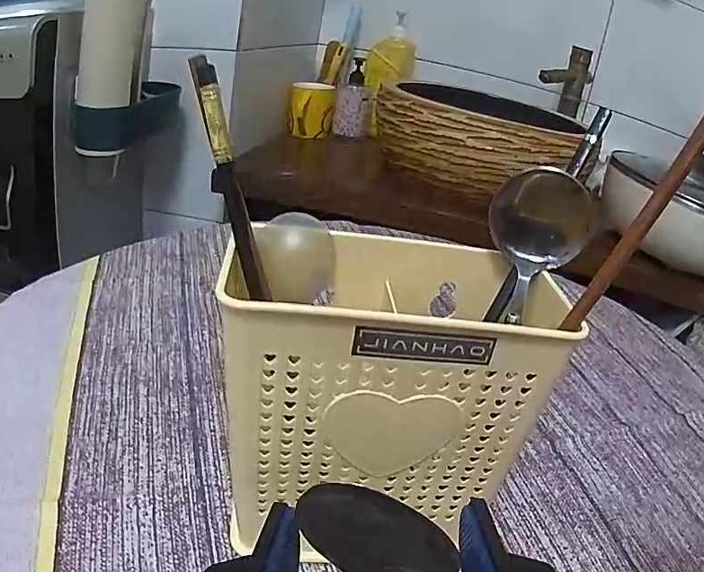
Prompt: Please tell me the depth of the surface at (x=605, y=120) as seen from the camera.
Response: 25.2 centimetres

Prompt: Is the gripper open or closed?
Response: The gripper looks open, with a gap between its two fingers.

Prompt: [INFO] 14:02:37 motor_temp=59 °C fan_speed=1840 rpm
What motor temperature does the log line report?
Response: The log line reports a motor temperature of 59 °C.

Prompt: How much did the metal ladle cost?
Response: Can't tell from the photo.

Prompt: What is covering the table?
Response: A streaky purple-grey tablecloth.

